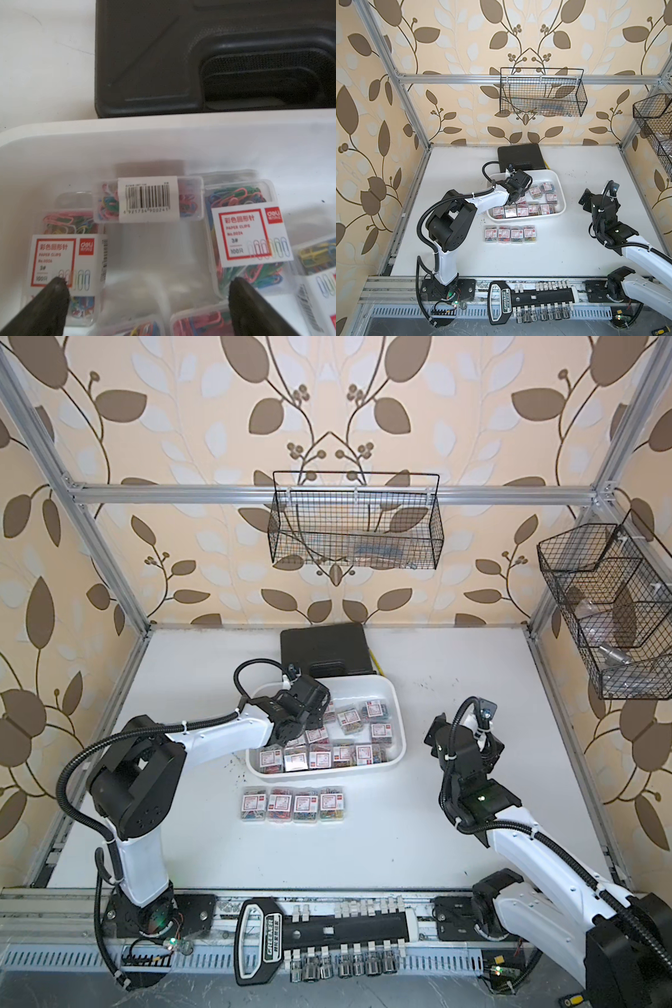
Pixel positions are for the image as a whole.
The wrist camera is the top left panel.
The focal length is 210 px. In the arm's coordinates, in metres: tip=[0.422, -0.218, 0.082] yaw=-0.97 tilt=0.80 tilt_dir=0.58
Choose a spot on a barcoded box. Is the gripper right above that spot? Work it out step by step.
Barcoded box: pixel (148, 199)
Spot straight below the gripper: (148, 273)
Offset right in the picture ≈ -0.001 m
Offset up in the picture ≈ 0.042 m
Picture right, in the arm's axes = (cos(yaw), sin(yaw)) = (cos(-0.97), sin(-0.97)) = (0.565, -0.825)
Picture up, in the arm's axes = (-sin(yaw), cos(yaw)) = (0.825, 0.565)
Move = offset right * picture right + offset up * picture up = -0.001 * (0.565, -0.825) + 0.042 * (0.825, 0.565) = (0.034, 0.025) m
Goal = tip + move = (0.422, -0.218) + (0.034, 0.025) = (0.456, -0.193) m
Distance to move = sqrt(0.034^2 + 0.025^2) = 0.042 m
Lined up (within 0.02 m)? 0.042 >= 0.02, so no
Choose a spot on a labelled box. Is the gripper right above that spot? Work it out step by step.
Labelled box: pixel (251, 240)
Spot straight below the gripper: (148, 273)
Offset right in the picture ≈ 0.066 m
Offset up in the picture ≈ 0.020 m
Picture right, in the arm's axes = (cos(yaw), sin(yaw)) = (cos(-0.97), sin(-0.97)) = (0.565, -0.825)
Picture up, in the arm's axes = (-sin(yaw), cos(yaw)) = (0.825, 0.565)
Move = offset right * picture right + offset up * picture up = 0.066 * (0.565, -0.825) + 0.020 * (0.825, 0.565) = (0.054, -0.043) m
Goal = tip + move = (0.422, -0.218) + (0.054, -0.043) = (0.476, -0.261) m
Distance to move = sqrt(0.054^2 + (-0.043)^2) = 0.069 m
Lined up (within 0.02 m)? 0.069 >= 0.02, so no
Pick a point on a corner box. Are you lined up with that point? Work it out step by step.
Corner box: pixel (64, 263)
Spot straight below the gripper: (148, 273)
Offset right in the picture ≈ -0.056 m
Offset up in the picture ≈ 0.008 m
Picture right, in the arm's axes = (cos(yaw), sin(yaw)) = (cos(-0.97), sin(-0.97)) = (0.565, -0.825)
Picture up, in the arm's axes = (-sin(yaw), cos(yaw)) = (0.825, 0.565)
Move = offset right * picture right + offset up * picture up = -0.056 * (0.565, -0.825) + 0.008 * (0.825, 0.565) = (-0.025, 0.051) m
Goal = tip + move = (0.422, -0.218) + (-0.025, 0.051) = (0.397, -0.167) m
Distance to move = sqrt((-0.025)^2 + 0.051^2) = 0.057 m
Lined up (within 0.02 m)? 0.057 >= 0.02, so no
